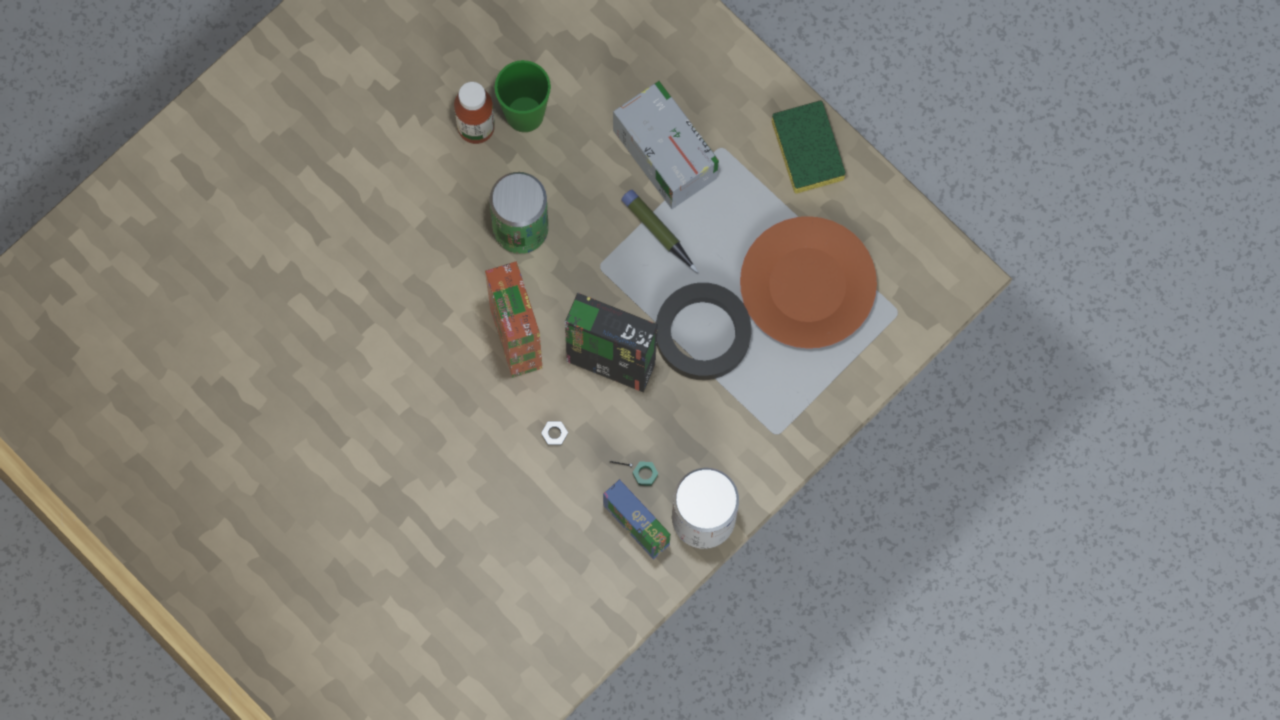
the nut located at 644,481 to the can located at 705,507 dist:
13 cm
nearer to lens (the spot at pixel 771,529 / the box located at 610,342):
The box located at 610,342
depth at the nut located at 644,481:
364 cm
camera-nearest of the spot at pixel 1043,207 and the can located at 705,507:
The can located at 705,507
